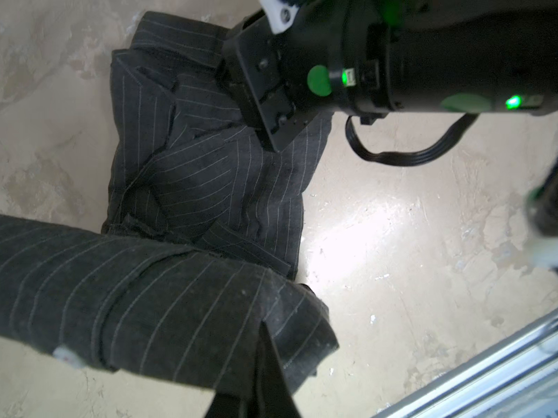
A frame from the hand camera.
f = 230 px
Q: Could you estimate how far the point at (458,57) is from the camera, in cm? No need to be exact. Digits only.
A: 8
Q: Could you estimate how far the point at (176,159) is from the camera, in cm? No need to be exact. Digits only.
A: 22
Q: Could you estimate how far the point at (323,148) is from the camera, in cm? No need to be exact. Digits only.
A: 23
